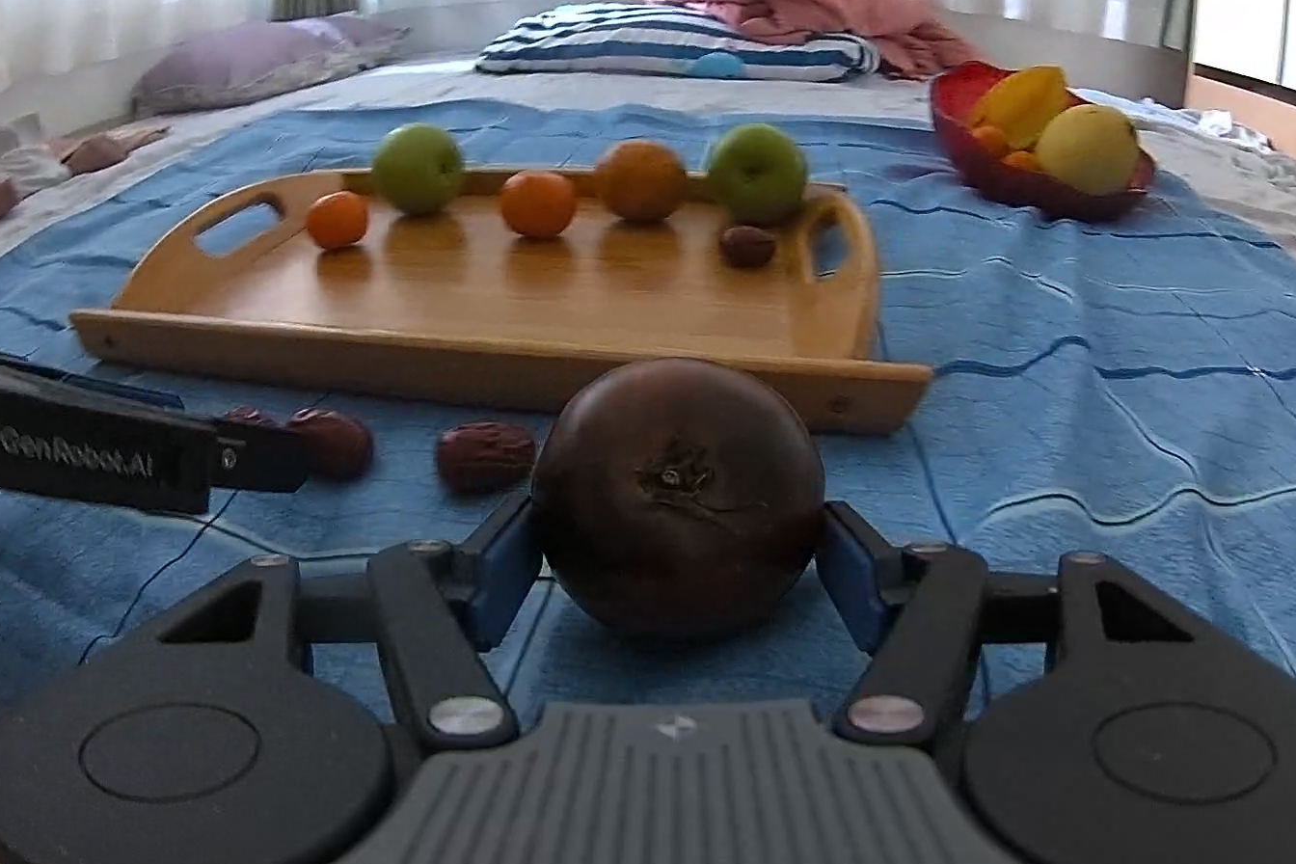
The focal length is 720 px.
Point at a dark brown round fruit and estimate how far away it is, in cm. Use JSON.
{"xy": [679, 480], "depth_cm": 11.8}
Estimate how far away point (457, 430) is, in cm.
20.4
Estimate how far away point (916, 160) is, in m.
0.602
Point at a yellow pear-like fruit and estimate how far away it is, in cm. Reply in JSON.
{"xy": [1086, 149], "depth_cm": 47.4}
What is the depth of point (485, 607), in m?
0.094
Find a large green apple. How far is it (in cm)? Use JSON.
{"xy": [754, 172], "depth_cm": 39.1}
